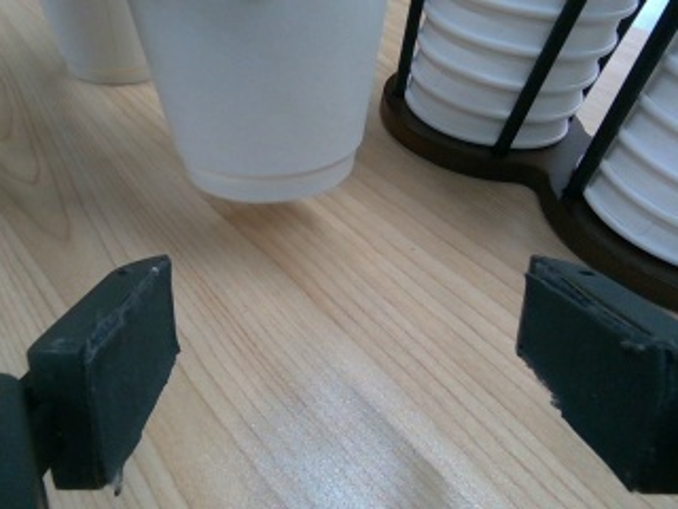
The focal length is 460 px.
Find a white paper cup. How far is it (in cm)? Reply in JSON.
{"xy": [261, 85], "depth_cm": 12.4}
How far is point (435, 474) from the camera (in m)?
0.123
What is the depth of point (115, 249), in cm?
17.0
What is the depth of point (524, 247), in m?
0.190
